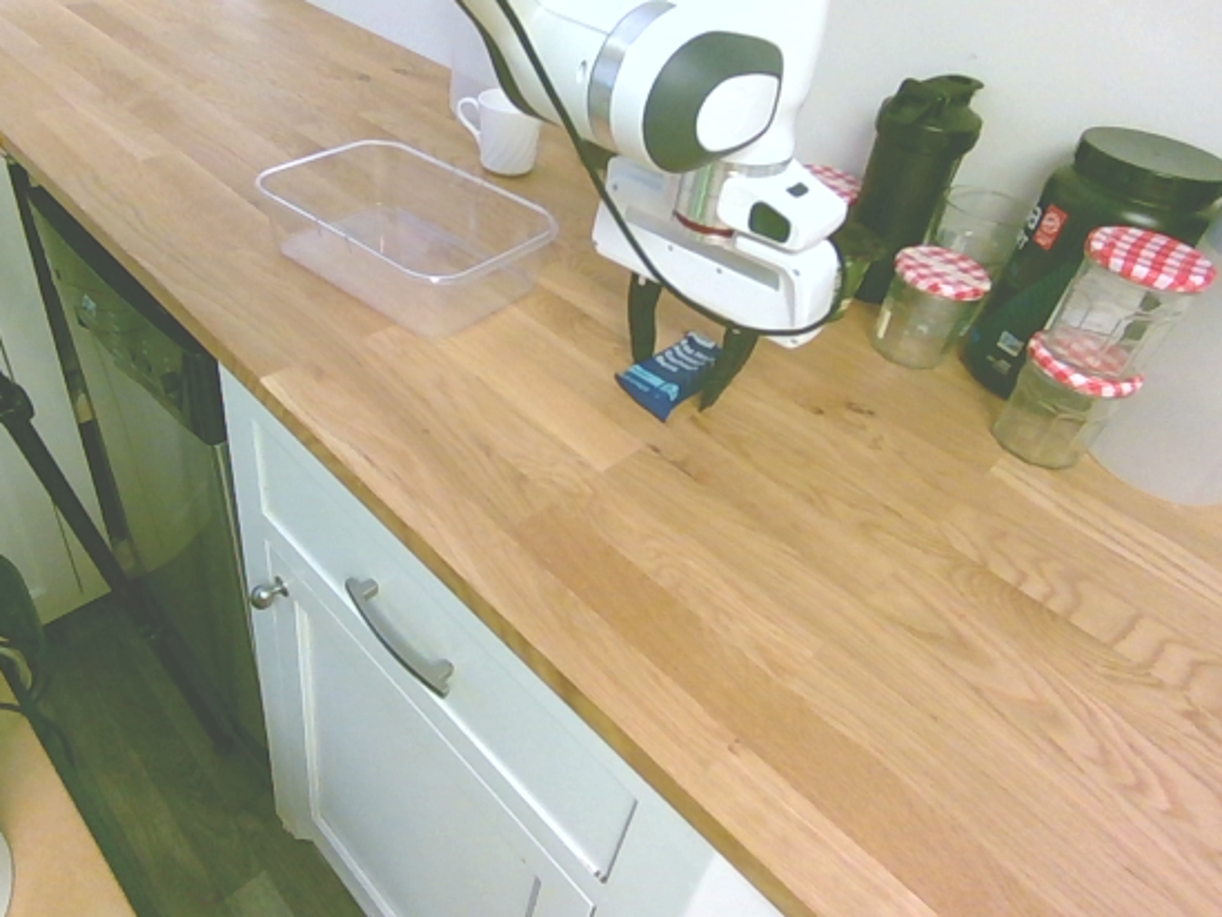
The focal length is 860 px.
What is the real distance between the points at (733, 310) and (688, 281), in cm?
4.3
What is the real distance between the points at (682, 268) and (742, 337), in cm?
7.0
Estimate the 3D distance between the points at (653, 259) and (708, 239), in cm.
5.5
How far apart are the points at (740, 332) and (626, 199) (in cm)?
13.7
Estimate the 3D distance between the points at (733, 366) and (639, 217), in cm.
13.8
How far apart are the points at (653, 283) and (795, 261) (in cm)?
14.3
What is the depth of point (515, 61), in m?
0.555
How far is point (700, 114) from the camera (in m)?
0.494
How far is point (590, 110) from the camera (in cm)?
52.5
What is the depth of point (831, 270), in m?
0.605
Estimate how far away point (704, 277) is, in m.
0.655
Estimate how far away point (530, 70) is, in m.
0.552
